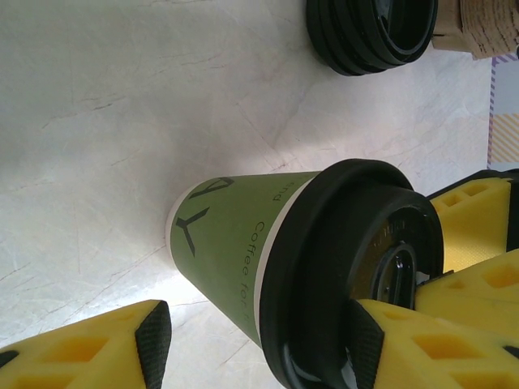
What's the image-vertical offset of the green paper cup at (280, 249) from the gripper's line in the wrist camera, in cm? 1.6 up
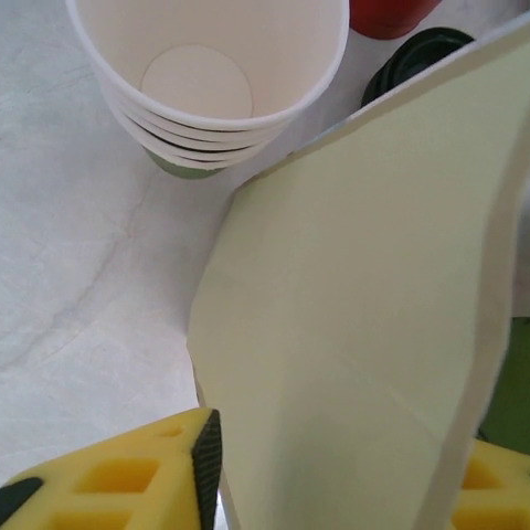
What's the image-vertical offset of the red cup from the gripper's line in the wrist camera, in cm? 9.7 up
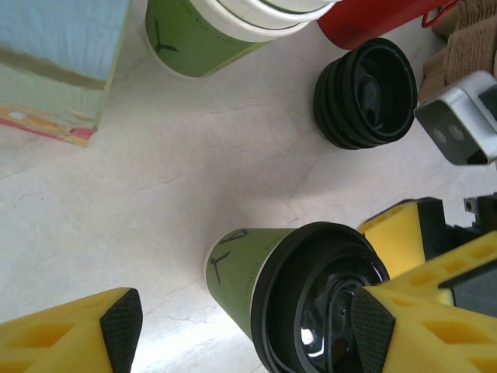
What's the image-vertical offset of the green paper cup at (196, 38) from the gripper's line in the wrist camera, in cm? 7.3 up
